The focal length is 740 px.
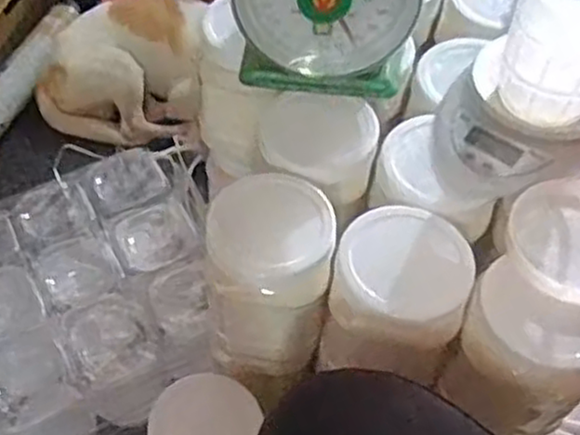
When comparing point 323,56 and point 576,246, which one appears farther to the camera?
point 323,56

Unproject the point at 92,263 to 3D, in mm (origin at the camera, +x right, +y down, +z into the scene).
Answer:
(-230, 53, 835)

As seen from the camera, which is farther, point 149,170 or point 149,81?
point 149,81

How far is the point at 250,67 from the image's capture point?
61.9cm

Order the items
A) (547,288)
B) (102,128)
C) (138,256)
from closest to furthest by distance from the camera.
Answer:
(547,288), (138,256), (102,128)

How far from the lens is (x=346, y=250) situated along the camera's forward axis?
52.8 cm

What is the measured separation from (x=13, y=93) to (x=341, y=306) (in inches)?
30.81

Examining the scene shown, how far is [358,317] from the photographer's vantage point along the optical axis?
518 millimetres

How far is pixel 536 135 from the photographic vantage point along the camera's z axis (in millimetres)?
561

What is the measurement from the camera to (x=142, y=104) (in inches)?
44.12

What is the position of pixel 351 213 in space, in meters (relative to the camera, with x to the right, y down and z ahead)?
(0.047, -0.003, 0.593)

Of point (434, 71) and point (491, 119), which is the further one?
point (434, 71)

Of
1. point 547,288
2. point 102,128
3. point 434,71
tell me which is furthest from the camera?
point 102,128

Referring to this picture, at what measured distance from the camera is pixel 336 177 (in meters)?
0.585

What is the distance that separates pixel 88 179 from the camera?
0.893 meters

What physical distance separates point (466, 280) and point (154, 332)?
38.5 cm

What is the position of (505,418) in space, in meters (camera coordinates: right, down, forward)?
(0.162, 0.154, 0.578)

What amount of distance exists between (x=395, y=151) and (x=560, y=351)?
0.617 feet

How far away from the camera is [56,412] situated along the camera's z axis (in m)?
0.845

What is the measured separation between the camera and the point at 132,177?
91.5cm

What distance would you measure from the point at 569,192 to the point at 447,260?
102 millimetres

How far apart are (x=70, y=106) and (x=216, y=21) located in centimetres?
51.6

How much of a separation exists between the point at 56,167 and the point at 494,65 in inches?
26.94
